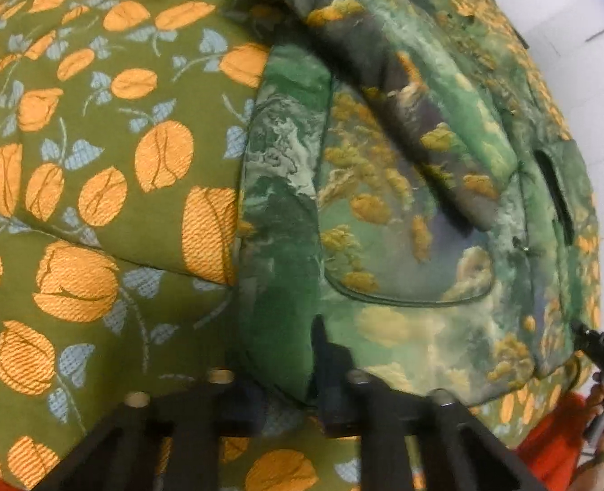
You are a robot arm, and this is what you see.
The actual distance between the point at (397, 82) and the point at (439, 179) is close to 66 mm.
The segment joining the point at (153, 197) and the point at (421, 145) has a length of 151 mm.
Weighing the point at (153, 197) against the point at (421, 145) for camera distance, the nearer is the point at (153, 197).
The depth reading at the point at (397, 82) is 145 mm.
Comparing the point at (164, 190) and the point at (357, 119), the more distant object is the point at (357, 119).
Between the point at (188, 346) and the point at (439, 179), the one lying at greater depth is the point at (439, 179).
